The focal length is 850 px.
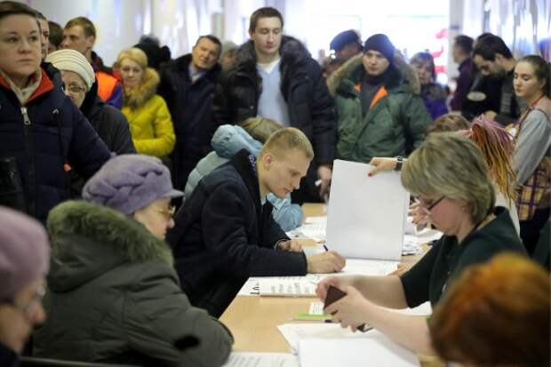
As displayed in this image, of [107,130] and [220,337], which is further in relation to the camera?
[107,130]

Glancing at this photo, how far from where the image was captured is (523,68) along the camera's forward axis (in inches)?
200

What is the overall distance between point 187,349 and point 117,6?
259 inches

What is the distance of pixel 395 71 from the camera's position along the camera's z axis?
5605 mm

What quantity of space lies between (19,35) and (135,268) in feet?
3.98

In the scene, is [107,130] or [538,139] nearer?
[107,130]

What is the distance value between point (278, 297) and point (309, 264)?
0.38 metres

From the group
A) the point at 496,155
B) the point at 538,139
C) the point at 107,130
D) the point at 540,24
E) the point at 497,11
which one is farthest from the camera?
the point at 497,11

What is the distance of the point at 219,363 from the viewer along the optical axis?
2.17 m

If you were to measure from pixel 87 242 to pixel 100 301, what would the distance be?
142mm

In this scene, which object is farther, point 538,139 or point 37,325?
point 538,139

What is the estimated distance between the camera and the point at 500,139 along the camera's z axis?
307 centimetres

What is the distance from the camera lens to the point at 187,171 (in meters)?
6.41

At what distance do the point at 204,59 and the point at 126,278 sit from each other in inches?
180

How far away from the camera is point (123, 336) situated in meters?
1.99

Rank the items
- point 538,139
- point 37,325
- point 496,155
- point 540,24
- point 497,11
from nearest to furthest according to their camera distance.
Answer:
point 37,325, point 496,155, point 538,139, point 540,24, point 497,11

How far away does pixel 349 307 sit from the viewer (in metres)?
2.25

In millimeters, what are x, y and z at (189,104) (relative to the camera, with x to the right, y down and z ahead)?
(-646, -596, 6410)

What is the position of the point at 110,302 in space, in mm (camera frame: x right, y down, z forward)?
(-383, 277, 1977)

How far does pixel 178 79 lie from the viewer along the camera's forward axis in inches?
255

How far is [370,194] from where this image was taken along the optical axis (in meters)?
3.50

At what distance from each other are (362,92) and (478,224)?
346cm

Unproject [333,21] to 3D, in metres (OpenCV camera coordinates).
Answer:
(1.22, -3.38, 17.78)
